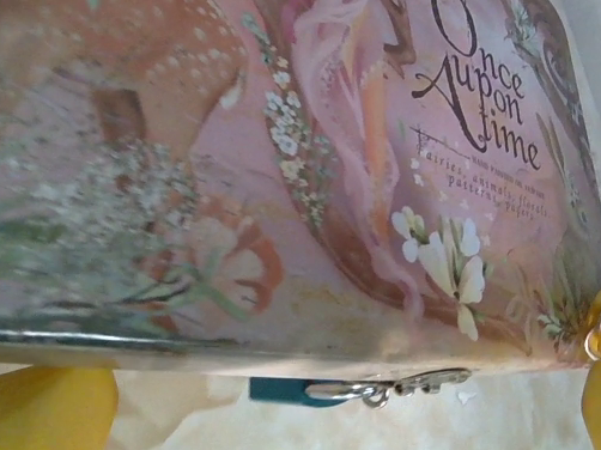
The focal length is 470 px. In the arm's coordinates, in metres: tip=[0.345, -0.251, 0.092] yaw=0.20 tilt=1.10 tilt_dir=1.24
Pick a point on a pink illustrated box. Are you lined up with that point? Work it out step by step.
Pink illustrated box: at (329, 134)
Going straight down, the gripper lands at: (349, 381)
Error right in the picture ≈ -0.015 m
Error up in the picture ≈ 0.047 m
Picture right, in the arm's axes = (cos(yaw), sin(yaw)) = (cos(0.20), sin(0.20)) = (0.980, 0.199)
Picture up, in the arm's axes = (-sin(yaw), cos(yaw)) = (-0.199, 0.980)
Move = error right × picture right + error up × picture up = -0.015 × (0.980, 0.199) + 0.047 × (-0.199, 0.980) = (-0.024, 0.043) m
New position = tip + move = (0.345, -0.251) + (-0.024, 0.043) = (0.321, -0.208) m
Length of the move = √((-0.024)² + 0.043²) = 0.049 m
Lined up (within 0.02 m)? 0.049 ≥ 0.02, so no
